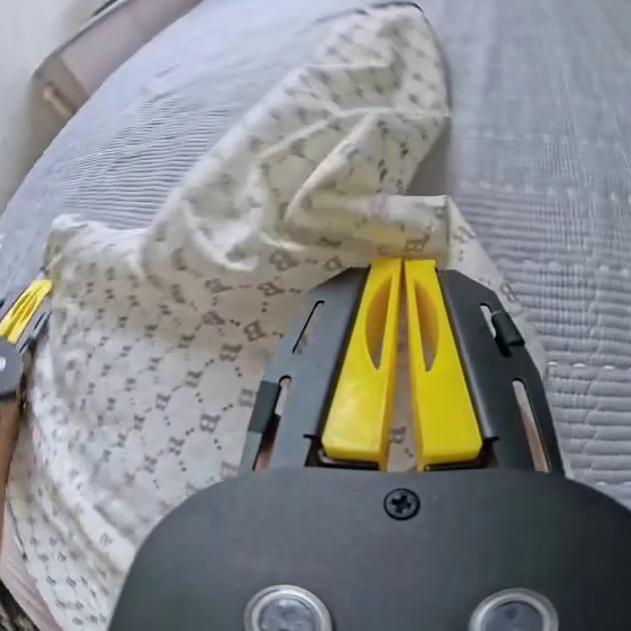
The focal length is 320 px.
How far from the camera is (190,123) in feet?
1.478

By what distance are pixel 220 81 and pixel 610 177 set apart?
0.626 metres

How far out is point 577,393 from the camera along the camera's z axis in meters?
0.154

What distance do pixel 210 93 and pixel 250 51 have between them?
14.9 cm

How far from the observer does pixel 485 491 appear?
4.6cm

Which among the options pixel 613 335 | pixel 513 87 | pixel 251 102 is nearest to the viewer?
pixel 613 335

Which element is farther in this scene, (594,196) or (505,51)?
(505,51)

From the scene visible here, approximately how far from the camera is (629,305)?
150 millimetres

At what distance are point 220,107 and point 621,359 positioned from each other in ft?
1.922

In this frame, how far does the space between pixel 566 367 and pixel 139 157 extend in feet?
2.090

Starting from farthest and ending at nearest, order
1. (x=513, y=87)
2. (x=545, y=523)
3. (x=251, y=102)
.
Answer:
(x=251, y=102) > (x=513, y=87) > (x=545, y=523)

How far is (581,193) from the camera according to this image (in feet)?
0.614

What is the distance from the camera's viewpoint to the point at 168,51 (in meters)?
0.767

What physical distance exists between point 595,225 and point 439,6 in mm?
541

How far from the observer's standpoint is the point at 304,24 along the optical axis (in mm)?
488

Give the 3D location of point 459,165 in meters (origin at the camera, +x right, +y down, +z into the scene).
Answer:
(0.126, -0.135, 0.244)

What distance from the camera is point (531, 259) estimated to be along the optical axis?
0.193 m

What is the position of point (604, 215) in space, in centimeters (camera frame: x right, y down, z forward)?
(22.9, -7.3, 17.4)

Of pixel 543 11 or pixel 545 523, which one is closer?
pixel 545 523

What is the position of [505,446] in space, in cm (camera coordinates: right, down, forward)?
(3.7, 2.9, 5.6)

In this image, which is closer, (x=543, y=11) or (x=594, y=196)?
(x=594, y=196)

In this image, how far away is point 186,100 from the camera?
0.503 metres

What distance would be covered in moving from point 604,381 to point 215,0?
1.751m
